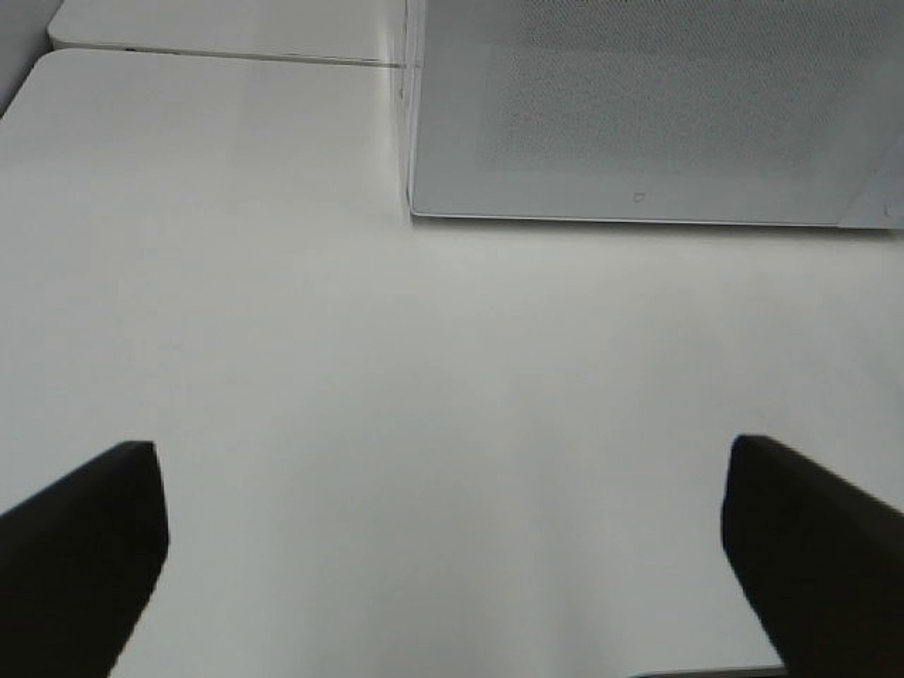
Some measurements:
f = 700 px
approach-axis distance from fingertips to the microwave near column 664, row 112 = 14.8 inches
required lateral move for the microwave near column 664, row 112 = right
